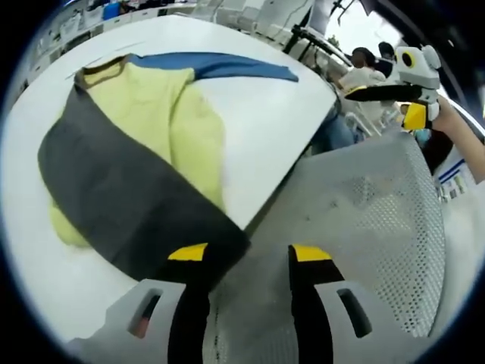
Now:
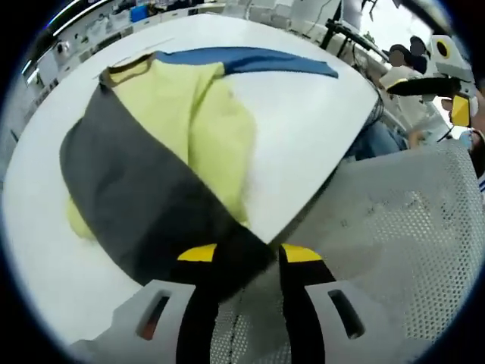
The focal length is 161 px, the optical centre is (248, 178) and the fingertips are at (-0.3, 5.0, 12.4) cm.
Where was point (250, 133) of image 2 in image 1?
[220, 135]
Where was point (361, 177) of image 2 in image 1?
[320, 169]
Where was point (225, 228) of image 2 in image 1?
[212, 226]
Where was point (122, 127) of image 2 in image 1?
[102, 130]
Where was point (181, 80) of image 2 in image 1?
[154, 84]
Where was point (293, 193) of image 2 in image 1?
[260, 186]
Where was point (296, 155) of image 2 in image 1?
[260, 152]
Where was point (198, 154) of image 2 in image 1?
[177, 154]
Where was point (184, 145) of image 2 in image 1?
[166, 146]
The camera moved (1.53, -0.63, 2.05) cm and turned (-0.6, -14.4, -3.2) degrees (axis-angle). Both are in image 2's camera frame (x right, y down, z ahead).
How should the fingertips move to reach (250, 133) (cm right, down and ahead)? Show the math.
Match in image 1: (220, 135)
Lens distortion: small
Without the rotation = (220, 135) rotated by (0.6, 14.4, 3.2) degrees = (263, 133)
Shift in x = 263 - 250 = 13 px
Pixels from centre = 263 - 248 = 15 px
Depth = (focal length * move right - pixels from centre * move ahead) / shift = (161 * 1.53 - 15 * 2.05) / 13 = (246.33 - 30.75) / 13 = 215.58 / 13 = 16.6 cm
Right of the camera = (x - centre x) * depth / focal length = (250 - 248) * 16.6 / 161 = 0.2 cm
Down from the camera = (y - centre y) * depth / focal length = (133 - 178) * 16.6 / 161 = -4.6 cm
Offset = (right, down, depth) - fingertips = (0.2, -4.6, 16.6) - (-0.3, 5.0, 12.4) = (0.5, -9.6, 4.2) cm
If I closed now, would that point be between the fingertips? no
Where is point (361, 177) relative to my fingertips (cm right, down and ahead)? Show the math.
Match in image 1: (320, 169)
Lens distortion: too large to triangulate
Depth ≈ 15.2 cm
Right of the camera ≈ 12.9 cm
Down from the camera ≈ -0.1 cm
Offset = (right, down, depth) - fingertips = (12.9, -0.1, 15.2) - (-0.3, 5.0, 12.4) = (13.2, -5.1, 2.8) cm
If I closed now, would that point be between the fingertips? no
